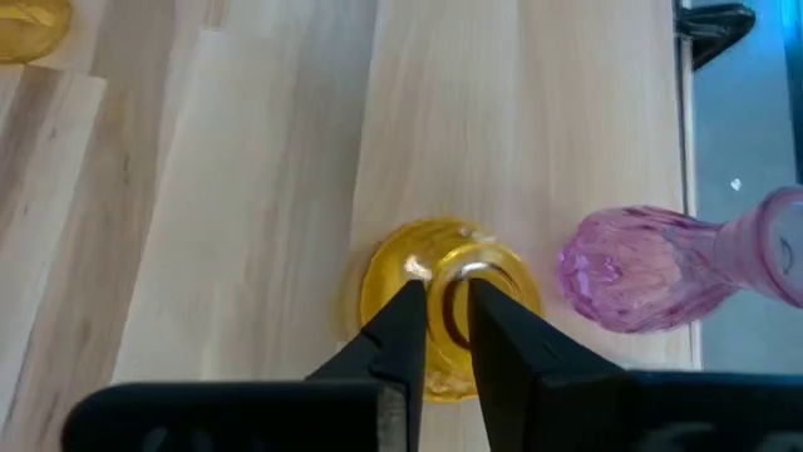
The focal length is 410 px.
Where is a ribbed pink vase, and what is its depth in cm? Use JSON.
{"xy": [654, 265], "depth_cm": 16.1}
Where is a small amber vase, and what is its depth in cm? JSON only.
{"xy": [20, 30], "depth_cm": 22.8}
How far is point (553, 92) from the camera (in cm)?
24.4
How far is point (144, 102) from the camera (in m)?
0.246
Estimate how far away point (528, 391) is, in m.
0.062
